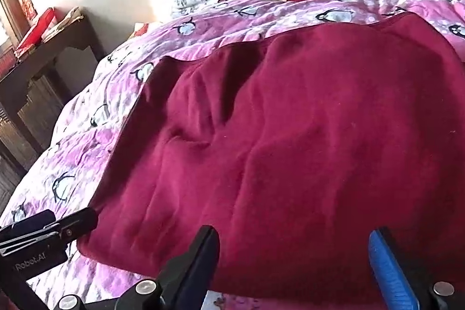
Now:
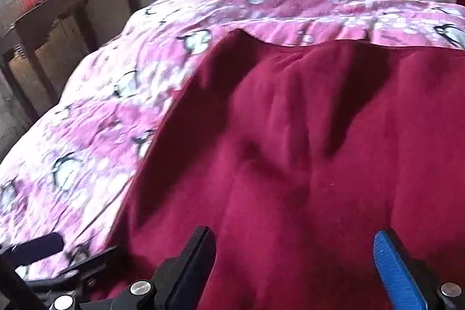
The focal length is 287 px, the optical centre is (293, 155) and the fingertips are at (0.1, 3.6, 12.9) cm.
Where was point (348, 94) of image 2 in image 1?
[230, 80]
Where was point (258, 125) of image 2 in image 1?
[182, 117]
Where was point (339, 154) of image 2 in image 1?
[230, 121]
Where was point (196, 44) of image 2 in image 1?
[144, 74]
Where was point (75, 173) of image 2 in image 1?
[70, 185]
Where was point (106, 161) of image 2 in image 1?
[92, 171]
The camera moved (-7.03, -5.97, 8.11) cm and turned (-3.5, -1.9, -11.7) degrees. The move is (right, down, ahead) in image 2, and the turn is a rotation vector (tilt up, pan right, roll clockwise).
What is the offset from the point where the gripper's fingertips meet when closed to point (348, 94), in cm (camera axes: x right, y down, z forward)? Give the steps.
Same point in image 1: (230, 80)
Lens distortion: small
With the camera's turn undone = (230, 80) rotated by (3.5, 1.9, 11.7) degrees = (257, 51)
Shift in x = 257 - 348 = -91 px
Pixels from centre = 257 - 293 = -36 px
Depth = (focal length * move right - pixels from centre * move ahead) / shift = (287 * (-7.03) - (-36) * 8.11) / (-91) = (-2017.61 - (-291.96)) / (-91) = -1725.65 / (-91) = 19.0 cm
Right of the camera: about 3.7 cm
Down from the camera: about -4.2 cm
From the fingertips = (right, down, depth) - fingertips = (3.7, -4.2, 19.0) - (0.1, 3.6, 12.9) = (3.6, -7.8, 6.1) cm
Is that point where the fingertips would close? no
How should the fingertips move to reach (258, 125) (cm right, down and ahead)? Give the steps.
Same point in image 1: (182, 117)
Lens distortion: too large to triangulate
Depth by eye: about 20.4 cm
Right of the camera = (x - centre x) * depth / focal length = (258 - 293) * 20.4 / 287 = -2.5 cm
Down from the camera = (y - centre y) * depth / focal length = (125 - 155) * 20.4 / 287 = -2.1 cm
From the fingertips = (right, down, depth) - fingertips = (-2.5, -2.1, 20.4) - (0.1, 3.6, 12.9) = (-2.6, -5.7, 7.5) cm
Is that point where the fingertips would close? no
